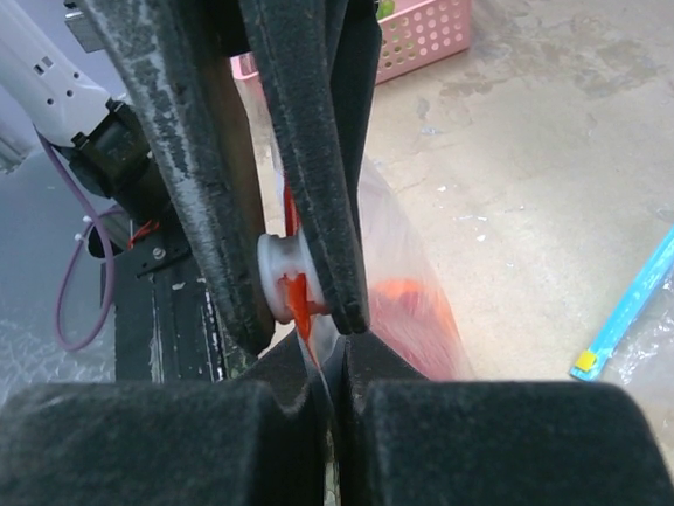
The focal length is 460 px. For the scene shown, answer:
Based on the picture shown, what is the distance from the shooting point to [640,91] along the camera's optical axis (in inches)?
17.77

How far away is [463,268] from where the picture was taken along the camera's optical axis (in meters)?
0.407

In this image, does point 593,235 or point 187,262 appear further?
point 187,262

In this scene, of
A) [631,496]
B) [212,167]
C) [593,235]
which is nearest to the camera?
[631,496]

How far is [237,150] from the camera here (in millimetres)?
76

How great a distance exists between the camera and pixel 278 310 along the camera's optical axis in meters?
0.074

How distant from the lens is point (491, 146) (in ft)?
1.548

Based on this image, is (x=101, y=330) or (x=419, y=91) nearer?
(x=101, y=330)

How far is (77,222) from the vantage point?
1.991 feet

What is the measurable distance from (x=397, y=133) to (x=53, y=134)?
1.151 feet

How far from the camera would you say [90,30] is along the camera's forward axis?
0.108 meters

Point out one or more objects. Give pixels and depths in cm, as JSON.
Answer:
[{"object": "slider", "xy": [280, 289], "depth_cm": 7.3}]

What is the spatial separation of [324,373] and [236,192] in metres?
0.037

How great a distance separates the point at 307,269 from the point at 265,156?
529 mm

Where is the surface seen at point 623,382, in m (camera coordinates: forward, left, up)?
(0.319, -0.201, -0.091)

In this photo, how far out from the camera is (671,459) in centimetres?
29.1

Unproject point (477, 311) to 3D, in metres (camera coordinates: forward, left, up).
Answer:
(0.382, -0.117, -0.049)

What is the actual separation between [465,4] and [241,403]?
0.578 meters
